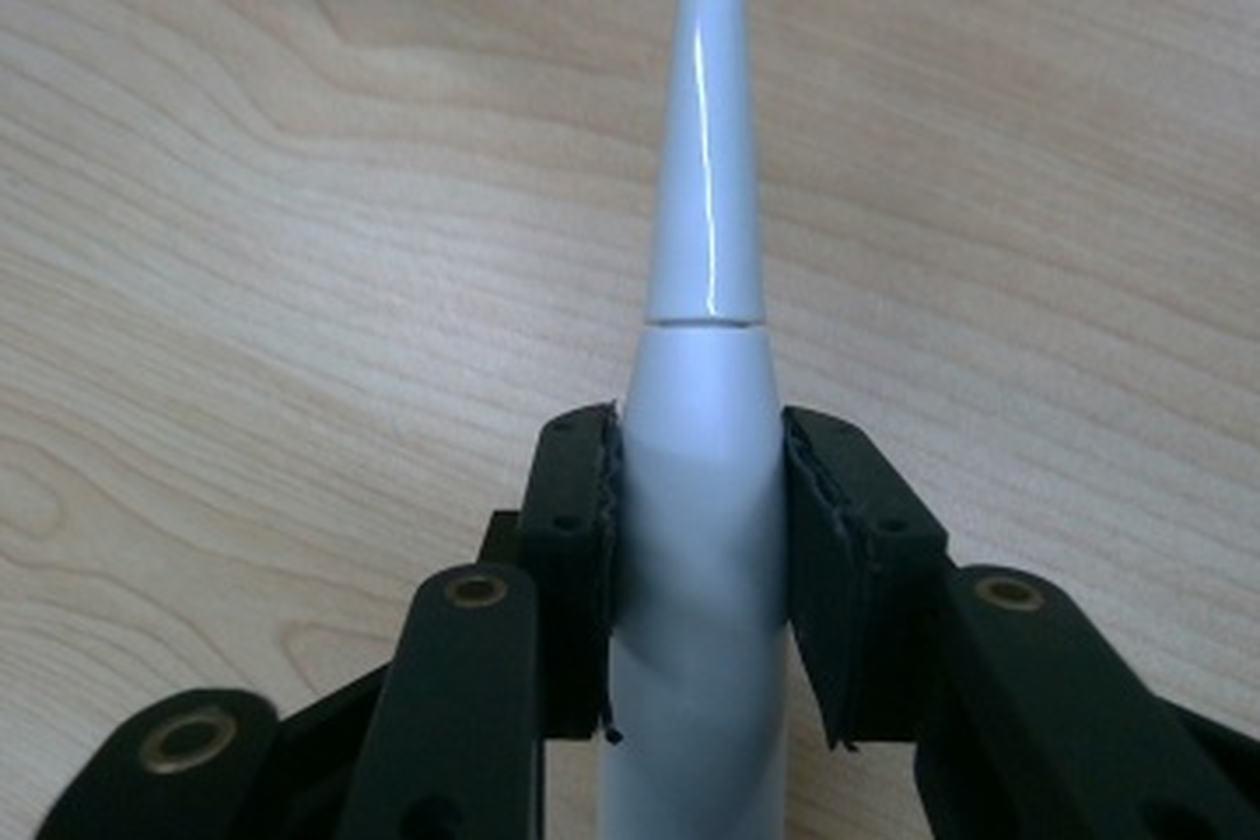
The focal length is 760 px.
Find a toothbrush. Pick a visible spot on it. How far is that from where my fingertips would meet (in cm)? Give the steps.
Where the fingertips would meet: at (688, 463), depth: about 11.2 cm
Toothbrush: at (694, 768), depth: about 8.9 cm
Forward = object depth - fingertip depth = 8.9 - 11.2 = -2.3 cm
Right of the fingertips: about -0.1 cm
Down from the fingertips: about 3.4 cm
Distance = sqrt(forward^2 + right^2 + down^2) = sqrt((-2.3)^2 + (-0.1)^2 + 3.4^2) = 4.1 cm
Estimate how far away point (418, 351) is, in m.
0.153
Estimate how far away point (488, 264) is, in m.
0.155
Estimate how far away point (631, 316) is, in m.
0.150
